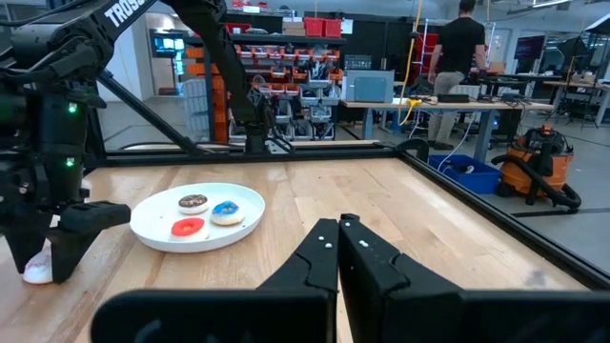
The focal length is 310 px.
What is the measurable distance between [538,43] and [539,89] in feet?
2.021

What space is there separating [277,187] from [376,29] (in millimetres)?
3254

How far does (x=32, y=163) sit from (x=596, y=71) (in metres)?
5.554

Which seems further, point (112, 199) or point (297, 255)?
point (112, 199)

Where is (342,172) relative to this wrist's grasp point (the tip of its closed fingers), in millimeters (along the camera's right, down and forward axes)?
(70, -16, 573)

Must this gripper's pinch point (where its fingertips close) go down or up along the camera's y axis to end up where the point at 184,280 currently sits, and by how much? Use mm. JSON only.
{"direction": "down", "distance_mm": 103}

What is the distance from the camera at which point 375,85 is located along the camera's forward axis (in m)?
2.244

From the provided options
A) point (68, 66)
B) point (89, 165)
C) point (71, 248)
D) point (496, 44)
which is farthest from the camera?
point (496, 44)

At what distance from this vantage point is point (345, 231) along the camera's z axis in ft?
0.297

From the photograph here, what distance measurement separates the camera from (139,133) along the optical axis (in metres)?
3.262

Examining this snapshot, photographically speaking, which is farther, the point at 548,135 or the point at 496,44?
the point at 496,44

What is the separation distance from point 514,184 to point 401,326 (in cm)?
274.0

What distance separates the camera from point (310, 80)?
244.2cm

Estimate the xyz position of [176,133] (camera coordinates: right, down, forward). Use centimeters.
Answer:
(-29.3, -8.6, 69.7)

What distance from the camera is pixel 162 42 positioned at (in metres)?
4.319

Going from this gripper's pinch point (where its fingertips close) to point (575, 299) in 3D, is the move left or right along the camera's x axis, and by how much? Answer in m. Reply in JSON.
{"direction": "right", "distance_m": 0.020}

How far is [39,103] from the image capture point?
0.292 m

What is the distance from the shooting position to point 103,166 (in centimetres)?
68.8

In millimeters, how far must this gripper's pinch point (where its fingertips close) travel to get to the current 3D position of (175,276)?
306

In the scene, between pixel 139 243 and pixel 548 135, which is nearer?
pixel 139 243

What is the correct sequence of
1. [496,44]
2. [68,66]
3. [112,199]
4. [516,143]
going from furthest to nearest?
[496,44], [516,143], [112,199], [68,66]

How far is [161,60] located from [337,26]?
3106 millimetres

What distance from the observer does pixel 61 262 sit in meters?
0.321

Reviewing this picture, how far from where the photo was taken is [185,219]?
428 mm

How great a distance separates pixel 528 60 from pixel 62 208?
15.997ft

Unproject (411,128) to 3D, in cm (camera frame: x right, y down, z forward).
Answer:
(119.4, -49.8, 350.6)

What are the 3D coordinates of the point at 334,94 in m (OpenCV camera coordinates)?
(0.220, -0.610, 2.443)
